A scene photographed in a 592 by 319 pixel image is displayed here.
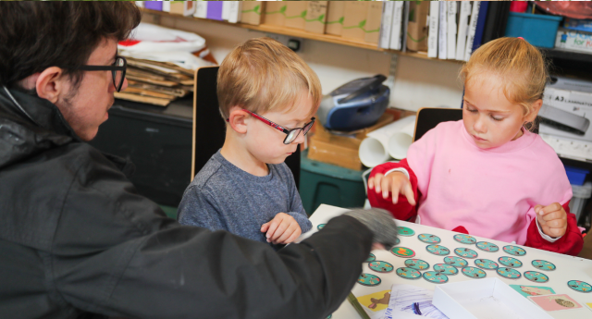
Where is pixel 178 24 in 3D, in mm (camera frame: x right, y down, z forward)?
(-764, -875, 3070)

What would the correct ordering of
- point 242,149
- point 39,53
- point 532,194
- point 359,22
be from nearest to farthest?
point 39,53, point 242,149, point 532,194, point 359,22

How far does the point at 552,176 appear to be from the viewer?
4.50 feet

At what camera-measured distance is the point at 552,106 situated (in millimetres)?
2125

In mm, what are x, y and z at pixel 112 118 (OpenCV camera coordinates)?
(-991, -220, 2557)

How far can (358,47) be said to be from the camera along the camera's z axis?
275cm

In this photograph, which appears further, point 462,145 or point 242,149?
point 462,145

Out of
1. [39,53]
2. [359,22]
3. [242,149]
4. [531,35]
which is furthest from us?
[359,22]

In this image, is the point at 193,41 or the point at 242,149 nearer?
the point at 242,149

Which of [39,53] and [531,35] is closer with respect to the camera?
[39,53]

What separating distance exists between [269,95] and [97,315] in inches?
21.8

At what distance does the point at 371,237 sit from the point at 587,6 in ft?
6.07

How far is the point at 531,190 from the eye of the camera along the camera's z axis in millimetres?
1360

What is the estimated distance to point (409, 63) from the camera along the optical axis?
106 inches

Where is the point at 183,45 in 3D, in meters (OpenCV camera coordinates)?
(-0.65, -0.66, 2.74)

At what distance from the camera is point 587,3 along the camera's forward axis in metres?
2.02

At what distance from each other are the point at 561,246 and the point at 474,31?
1251 millimetres

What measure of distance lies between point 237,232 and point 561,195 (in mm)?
944

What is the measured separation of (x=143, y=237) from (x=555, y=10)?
6.83 feet

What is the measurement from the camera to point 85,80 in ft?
2.42

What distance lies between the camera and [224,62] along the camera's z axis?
1136 millimetres

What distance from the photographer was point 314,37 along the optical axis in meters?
2.55

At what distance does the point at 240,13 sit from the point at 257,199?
1788mm
